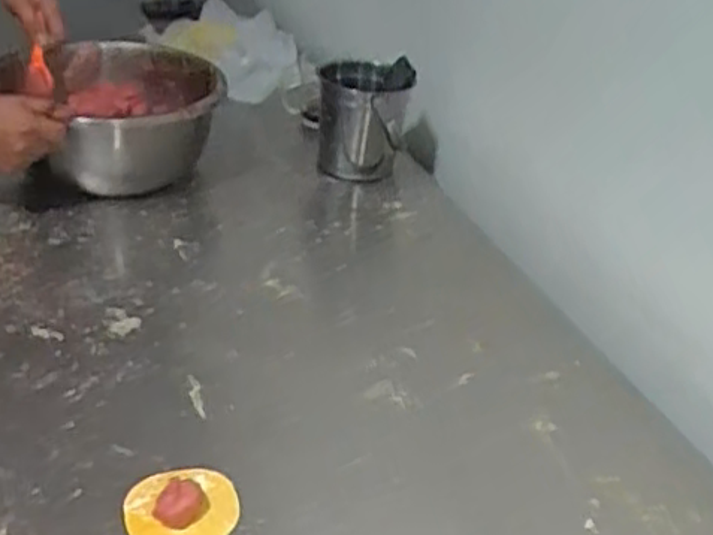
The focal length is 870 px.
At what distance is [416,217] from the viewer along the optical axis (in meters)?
1.043

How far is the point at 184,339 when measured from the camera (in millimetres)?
798

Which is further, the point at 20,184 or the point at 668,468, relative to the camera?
the point at 20,184

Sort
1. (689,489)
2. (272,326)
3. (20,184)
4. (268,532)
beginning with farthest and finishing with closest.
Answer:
(20,184), (272,326), (689,489), (268,532)

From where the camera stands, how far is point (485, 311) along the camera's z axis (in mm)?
874

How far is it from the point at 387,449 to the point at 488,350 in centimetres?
16.5

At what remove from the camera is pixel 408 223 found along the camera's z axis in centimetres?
103.4

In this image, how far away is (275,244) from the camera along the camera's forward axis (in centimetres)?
94.0

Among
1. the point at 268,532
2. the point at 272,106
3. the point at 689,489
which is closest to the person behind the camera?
the point at 268,532

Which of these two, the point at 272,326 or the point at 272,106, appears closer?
the point at 272,326

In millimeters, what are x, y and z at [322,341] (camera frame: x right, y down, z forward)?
(-33, 71, 838)

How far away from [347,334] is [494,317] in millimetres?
148

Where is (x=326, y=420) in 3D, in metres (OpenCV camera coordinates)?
(-0.025, 0.130, 0.737)

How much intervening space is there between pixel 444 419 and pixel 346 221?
31.4 cm

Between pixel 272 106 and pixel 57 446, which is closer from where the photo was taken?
pixel 57 446

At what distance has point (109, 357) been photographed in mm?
769

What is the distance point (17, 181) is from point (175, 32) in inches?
11.65

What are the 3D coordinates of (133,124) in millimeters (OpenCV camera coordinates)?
(-231, -148, 898)

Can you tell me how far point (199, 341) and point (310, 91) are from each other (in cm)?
51.1

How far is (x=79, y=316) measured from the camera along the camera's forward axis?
808 mm

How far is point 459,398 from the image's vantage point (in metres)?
0.778

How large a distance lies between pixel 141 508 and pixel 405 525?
7.69 inches

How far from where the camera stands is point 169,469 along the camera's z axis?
672mm
